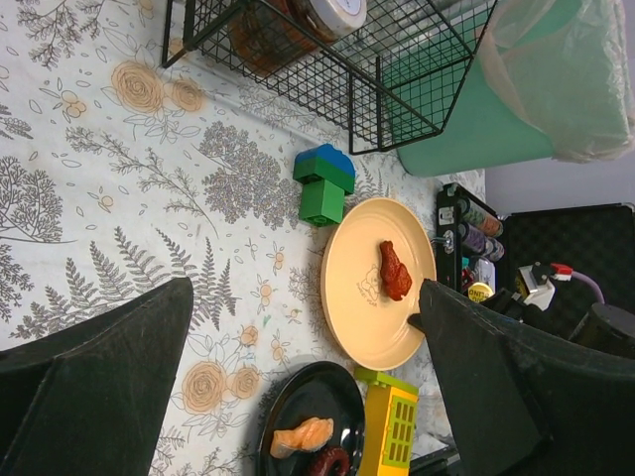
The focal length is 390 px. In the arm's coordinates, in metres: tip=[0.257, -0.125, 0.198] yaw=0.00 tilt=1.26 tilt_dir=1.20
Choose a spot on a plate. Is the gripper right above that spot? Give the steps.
Plate: at (357, 297)
Spot straight below the gripper: (114, 303)
Gap right in the picture: about 0.263 m
Gap up in the picture: about 0.019 m
Picture right, in the arm's axes = (cos(yaw), sin(yaw)) = (cos(0.00), sin(0.00)) = (1.000, 0.000)
Picture up, in the arm's axes = (-sin(yaw), cos(yaw)) = (0.000, 1.000)
Move = gap right * picture right + gap up * picture up = 0.263 * (1.000, 0.000) + 0.019 * (0.000, 1.000) = (0.263, 0.019) m
Goal = tip + move = (0.257, -0.125) + (0.263, 0.019) = (0.520, -0.106) m
Distance to move = sqrt(0.263^2 + 0.019^2) = 0.264 m
Lined up (within 0.02 m)? 0.264 >= 0.02, so no
